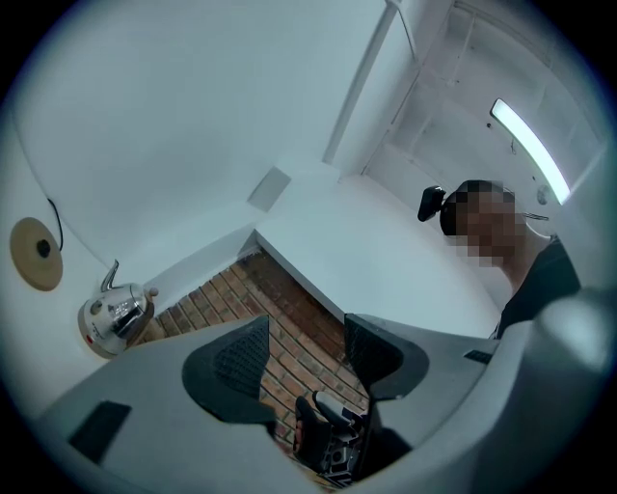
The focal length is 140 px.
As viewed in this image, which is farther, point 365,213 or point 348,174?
point 348,174

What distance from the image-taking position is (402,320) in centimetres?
60.5

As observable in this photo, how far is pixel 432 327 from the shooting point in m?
0.622

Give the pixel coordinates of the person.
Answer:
[545, 281]

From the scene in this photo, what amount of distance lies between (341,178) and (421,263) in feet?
3.491

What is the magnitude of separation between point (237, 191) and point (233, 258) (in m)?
0.333

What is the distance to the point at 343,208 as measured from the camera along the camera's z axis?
3.415ft

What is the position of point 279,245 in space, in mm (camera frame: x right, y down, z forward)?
(-135, 4, 669)

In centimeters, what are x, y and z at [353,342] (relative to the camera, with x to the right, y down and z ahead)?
(2.9, 6.2, 8.0)

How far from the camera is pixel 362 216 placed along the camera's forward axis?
3.474 feet

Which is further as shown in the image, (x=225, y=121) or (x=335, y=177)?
(x=335, y=177)

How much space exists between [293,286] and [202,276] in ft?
1.448

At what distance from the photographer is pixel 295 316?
63.1cm

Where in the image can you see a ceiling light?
(529, 150)

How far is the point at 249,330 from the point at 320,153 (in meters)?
1.111

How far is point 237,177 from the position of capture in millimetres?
583

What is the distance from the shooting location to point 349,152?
43.01 inches

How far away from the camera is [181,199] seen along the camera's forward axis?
0.434m

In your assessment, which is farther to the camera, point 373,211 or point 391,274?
point 373,211
